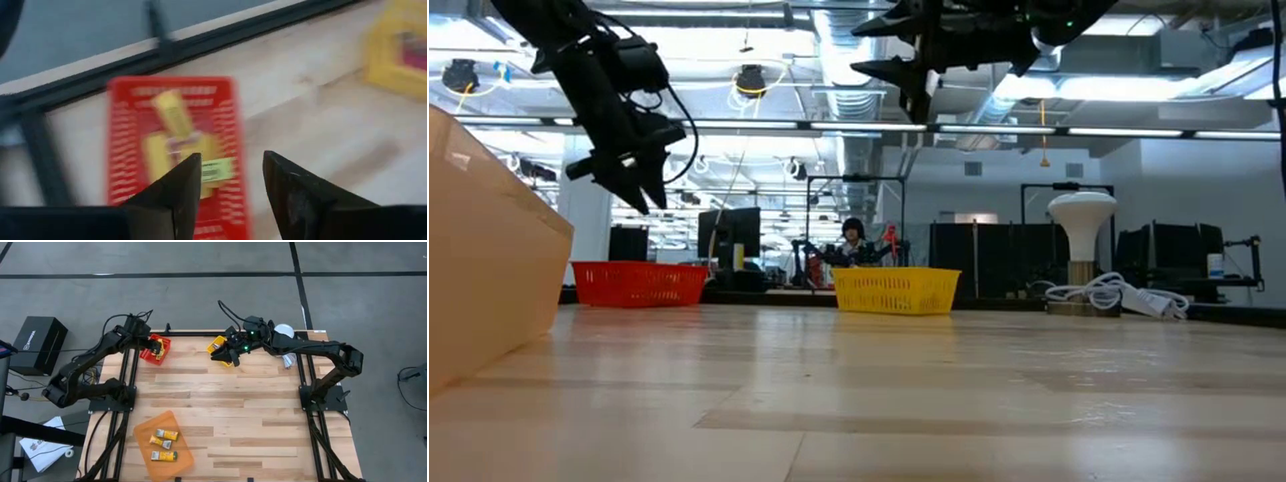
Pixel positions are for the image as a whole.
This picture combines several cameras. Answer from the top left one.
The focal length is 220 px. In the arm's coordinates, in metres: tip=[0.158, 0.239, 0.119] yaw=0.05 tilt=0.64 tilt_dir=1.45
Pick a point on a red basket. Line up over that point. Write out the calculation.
Red basket: pixel (123, 147)
Spot straight below the gripper: (215, 171)
Error right in the image: about -0.084 m
Error up in the image: about 0.022 m
Image right, in the arm's axes = (cos(yaw), sin(yaw)) = (cos(0.05), sin(0.05)) = (0.999, 0.050)
Image up, in the arm's axes = (-sin(yaw), cos(yaw)) = (-0.050, 0.999)
Move = error right * image right + error up * image up = -0.084 * (0.999, 0.050) + 0.022 * (-0.050, 0.999) = (-0.085, 0.018) m
Goal = tip + move = (0.158, 0.239) + (-0.085, 0.018) = (0.073, 0.257) m
Length of the move = sqrt((-0.085)^2 + 0.018^2) = 0.087 m
Lined up to begin with (within 0.02 m)? 0.087 >= 0.02, so no
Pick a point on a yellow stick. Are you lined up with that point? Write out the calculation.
Yellow stick: pixel (169, 109)
Spot straight below the gripper: (215, 171)
Error right in the image: about -0.042 m
Error up in the image: about 0.055 m
Image right, in the arm's axes = (cos(yaw), sin(yaw)) = (cos(0.05), sin(0.05)) = (0.999, 0.050)
Image up, in the arm's axes = (-sin(yaw), cos(yaw)) = (-0.050, 0.999)
Move = error right * image right + error up * image up = -0.042 * (0.999, 0.050) + 0.055 * (-0.050, 0.999) = (-0.045, 0.053) m
Goal = tip + move = (0.158, 0.239) + (-0.045, 0.053) = (0.113, 0.292) m
Length of the move = sqrt((-0.045)^2 + 0.053^2) = 0.070 m
Lined up (within 0.02 m)? 0.070 >= 0.02, so no
